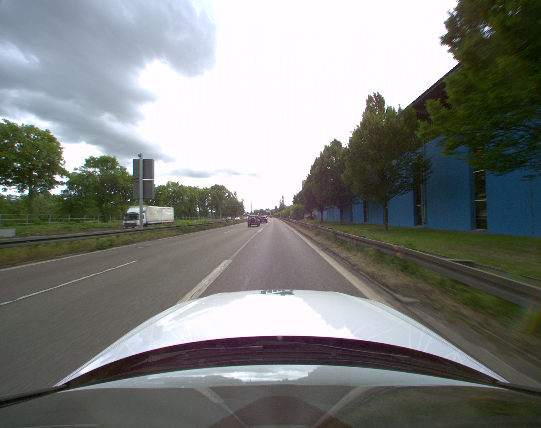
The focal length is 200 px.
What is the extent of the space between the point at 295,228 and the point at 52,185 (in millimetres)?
31879

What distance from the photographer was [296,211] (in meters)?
32.2

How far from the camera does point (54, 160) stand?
2462 cm

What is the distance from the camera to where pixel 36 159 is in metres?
23.5

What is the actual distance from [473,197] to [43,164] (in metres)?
45.6

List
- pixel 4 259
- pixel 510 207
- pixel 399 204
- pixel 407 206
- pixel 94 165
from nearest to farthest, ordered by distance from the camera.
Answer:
pixel 4 259
pixel 510 207
pixel 407 206
pixel 399 204
pixel 94 165

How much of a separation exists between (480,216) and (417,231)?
5.43 metres

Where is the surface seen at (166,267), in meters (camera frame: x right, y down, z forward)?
(-3.28, 1.64, 6.17)

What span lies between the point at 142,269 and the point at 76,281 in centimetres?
139

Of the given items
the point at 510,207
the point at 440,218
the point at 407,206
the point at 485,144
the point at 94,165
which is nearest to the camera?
the point at 485,144

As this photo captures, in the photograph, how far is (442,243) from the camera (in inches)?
378

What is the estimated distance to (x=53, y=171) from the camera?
27.0 m

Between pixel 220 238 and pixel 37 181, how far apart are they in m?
27.8

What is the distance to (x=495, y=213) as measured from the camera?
14175 mm

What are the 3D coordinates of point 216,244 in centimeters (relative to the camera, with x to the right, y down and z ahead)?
(-321, 173, 1131)

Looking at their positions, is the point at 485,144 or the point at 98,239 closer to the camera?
the point at 485,144

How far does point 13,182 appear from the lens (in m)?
25.4

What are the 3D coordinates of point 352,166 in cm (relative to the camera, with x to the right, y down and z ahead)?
(687, -396, 1772)

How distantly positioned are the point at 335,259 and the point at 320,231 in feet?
20.0

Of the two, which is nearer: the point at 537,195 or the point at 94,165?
the point at 537,195

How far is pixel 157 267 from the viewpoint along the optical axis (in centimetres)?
619

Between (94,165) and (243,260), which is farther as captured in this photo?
(94,165)

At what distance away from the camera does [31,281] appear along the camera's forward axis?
201 inches
